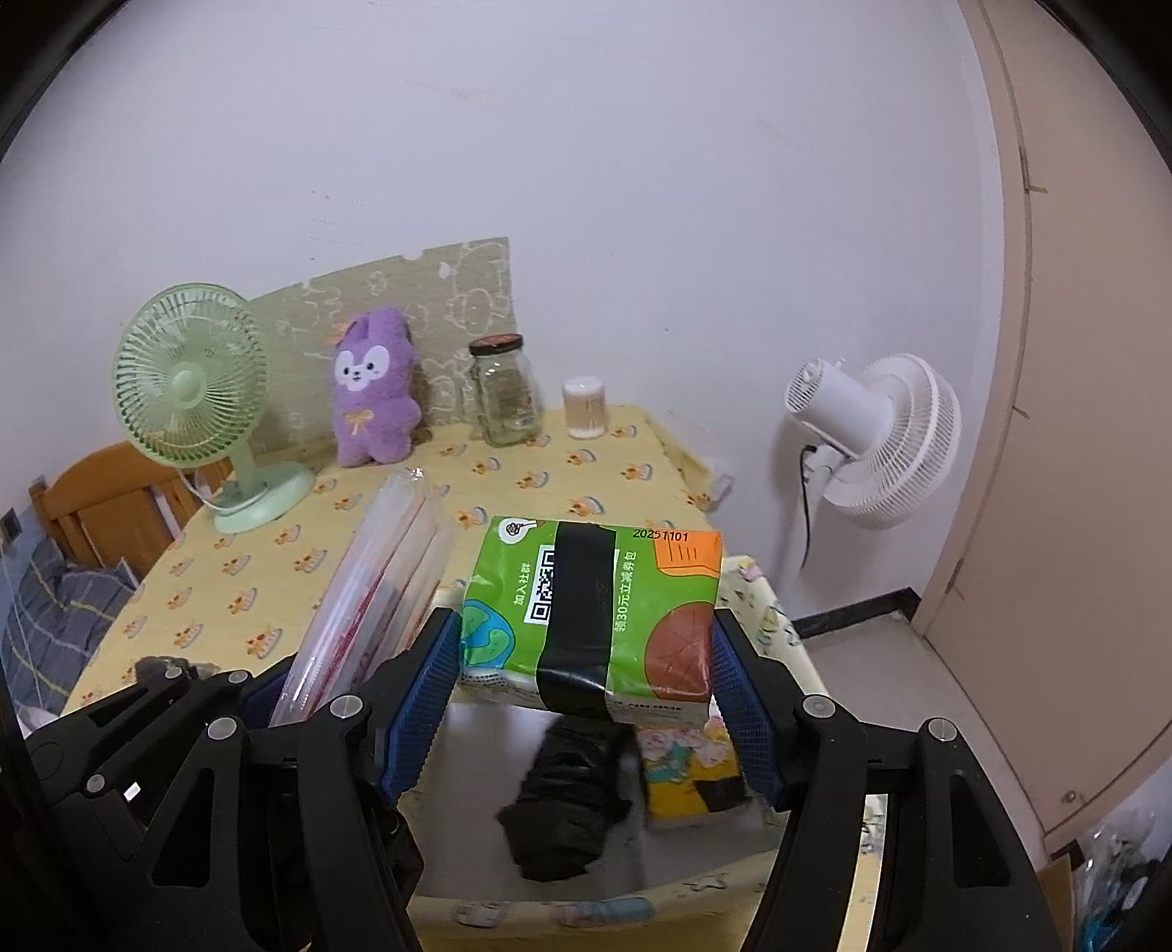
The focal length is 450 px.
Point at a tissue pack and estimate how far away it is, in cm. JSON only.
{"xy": [594, 608], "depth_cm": 11.3}
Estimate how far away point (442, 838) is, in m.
0.175
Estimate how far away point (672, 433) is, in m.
0.732
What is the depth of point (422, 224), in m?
0.522
